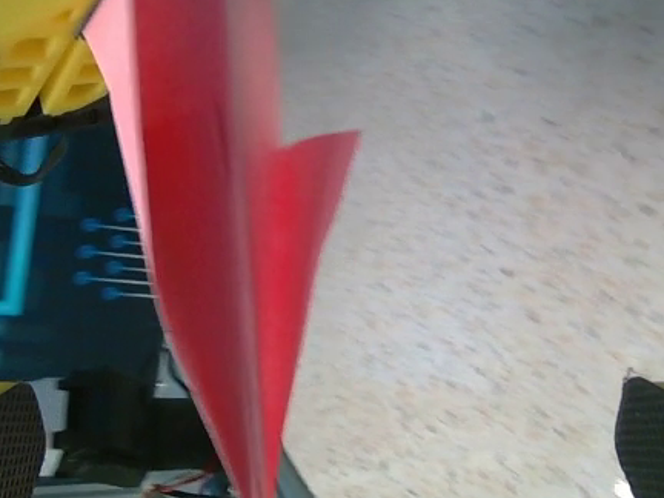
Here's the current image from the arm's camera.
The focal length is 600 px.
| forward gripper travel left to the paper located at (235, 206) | 4.6 centimetres |
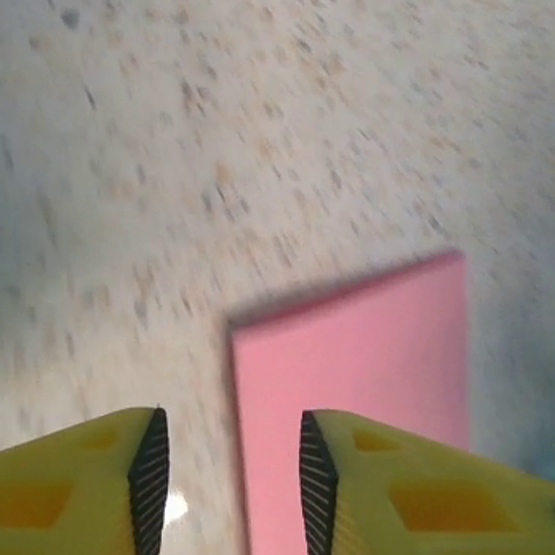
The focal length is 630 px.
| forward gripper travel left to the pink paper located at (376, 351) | 6.8 centimetres |
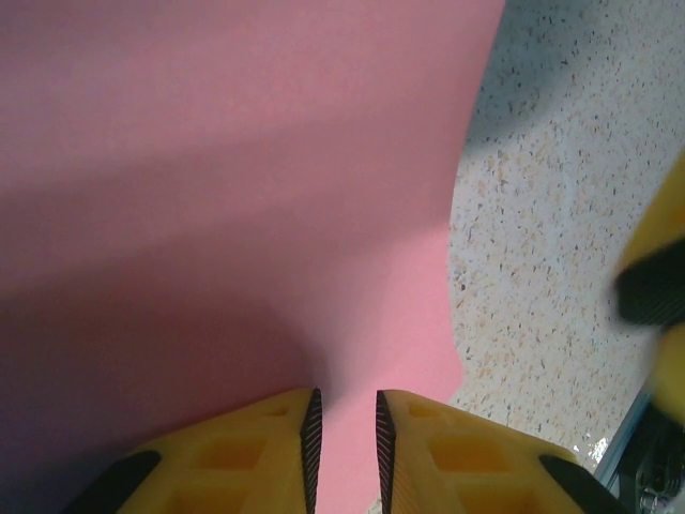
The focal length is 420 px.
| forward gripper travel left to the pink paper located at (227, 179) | 0.7 centimetres |
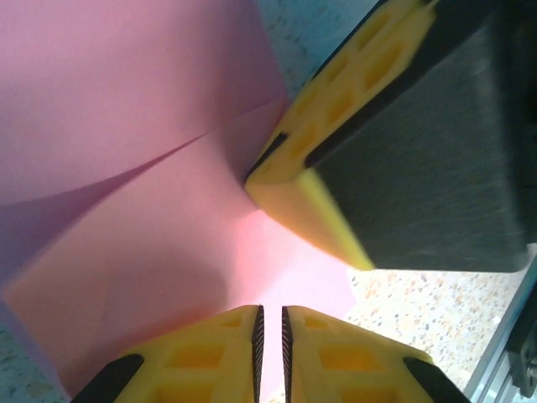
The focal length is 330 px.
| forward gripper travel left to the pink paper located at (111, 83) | 1.3 centimetres |
